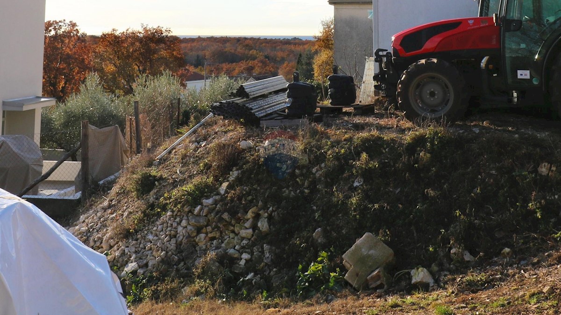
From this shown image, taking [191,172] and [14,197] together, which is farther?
[191,172]

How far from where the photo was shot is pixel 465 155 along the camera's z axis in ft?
30.0

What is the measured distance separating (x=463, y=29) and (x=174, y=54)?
37.9m

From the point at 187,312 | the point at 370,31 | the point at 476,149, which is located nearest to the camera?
the point at 187,312

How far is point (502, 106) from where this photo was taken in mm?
10172

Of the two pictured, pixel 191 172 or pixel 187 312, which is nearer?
pixel 187 312

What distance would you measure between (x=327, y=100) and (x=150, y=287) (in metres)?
8.42

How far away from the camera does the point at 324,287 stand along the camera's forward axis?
7.99 m

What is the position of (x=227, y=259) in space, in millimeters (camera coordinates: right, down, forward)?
(-800, 1540, 9062)

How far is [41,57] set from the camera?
807 inches

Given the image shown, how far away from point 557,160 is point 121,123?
21.2m

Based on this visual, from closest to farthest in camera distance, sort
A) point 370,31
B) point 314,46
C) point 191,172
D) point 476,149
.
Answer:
1. point 476,149
2. point 191,172
3. point 370,31
4. point 314,46

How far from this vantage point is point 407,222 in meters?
8.55

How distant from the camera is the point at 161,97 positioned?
22.0 m

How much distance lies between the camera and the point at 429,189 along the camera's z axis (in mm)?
8812

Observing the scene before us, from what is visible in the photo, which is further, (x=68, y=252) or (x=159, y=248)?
(x=159, y=248)

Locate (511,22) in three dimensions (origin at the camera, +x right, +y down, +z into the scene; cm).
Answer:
(370, -216, 964)

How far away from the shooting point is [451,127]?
10.0m

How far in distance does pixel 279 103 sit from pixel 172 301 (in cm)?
613

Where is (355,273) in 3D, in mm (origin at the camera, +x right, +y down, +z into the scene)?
(989, 1535, 7973)

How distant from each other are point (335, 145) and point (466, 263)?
3.25m

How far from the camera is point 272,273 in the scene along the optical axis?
28.4ft

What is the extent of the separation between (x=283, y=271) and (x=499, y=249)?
295 cm
